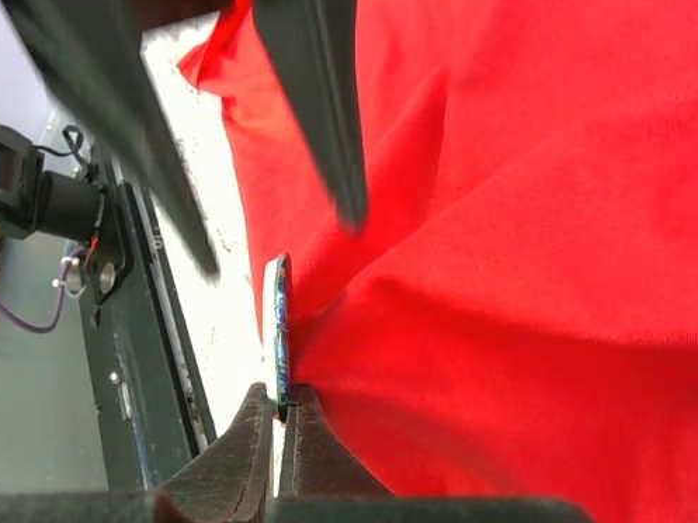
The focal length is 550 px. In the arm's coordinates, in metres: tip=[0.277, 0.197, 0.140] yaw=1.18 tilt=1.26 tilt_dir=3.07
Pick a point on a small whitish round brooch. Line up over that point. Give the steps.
Small whitish round brooch: at (274, 311)
Spot straight below the gripper: (492, 421)
Gap right in the image ≈ 0.017 m (measured parallel to the ground, though from here the point appears left of the landing spot)
Gap up in the image ≈ 0.017 m
Image right, in the arm's axes = (cos(yaw), sin(yaw)) = (cos(1.18), sin(1.18)) = (0.381, 0.925)
Image up, in the arm's axes = (-sin(yaw), cos(yaw)) = (-0.925, 0.381)
Move = gap right × image right + gap up × image up = 0.017 × (0.381, 0.925) + 0.017 × (-0.925, 0.381) = (-0.009, 0.022) m
Goal = tip + move = (0.277, 0.197) + (-0.009, 0.022) = (0.268, 0.219) m
Length of the move = √((-0.009)² + 0.022²) = 0.024 m
Lined up to begin with (within 0.02 m)? 0.024 ≥ 0.02, so no
